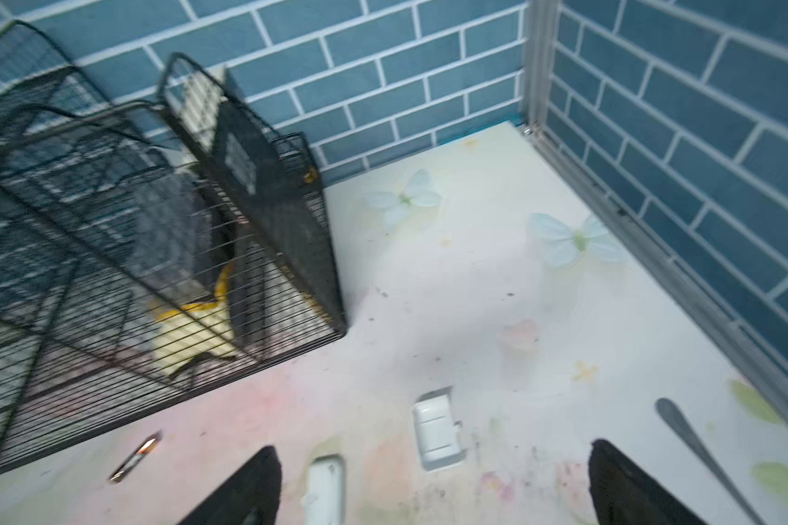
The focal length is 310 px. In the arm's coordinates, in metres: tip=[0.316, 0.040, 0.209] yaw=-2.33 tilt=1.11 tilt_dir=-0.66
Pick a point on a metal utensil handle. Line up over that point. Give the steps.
Metal utensil handle: pixel (707, 460)
Spot straight below the gripper: (472, 501)
Offset right in the picture ≈ 0.188 m
Offset up in the picture ≈ 0.023 m
Picture right, in the arm's axes = (cos(yaw), sin(yaw)) = (cos(-2.33), sin(-2.33)) = (-0.688, -0.725)
Picture up, in the arm's axes = (-sin(yaw), cos(yaw)) = (0.725, -0.688)
Move = offset right * picture right + offset up * picture up = 0.188 * (-0.688, -0.725) + 0.023 * (0.725, -0.688) = (-0.113, -0.152) m
Target = tip + move = (0.316, 0.040) + (-0.113, -0.152) = (0.203, -0.112) m
Distance to move = sqrt((-0.113)^2 + (-0.152)^2) = 0.189 m
Lined up to begin with (within 0.02 m)? 0.189 >= 0.02, so no
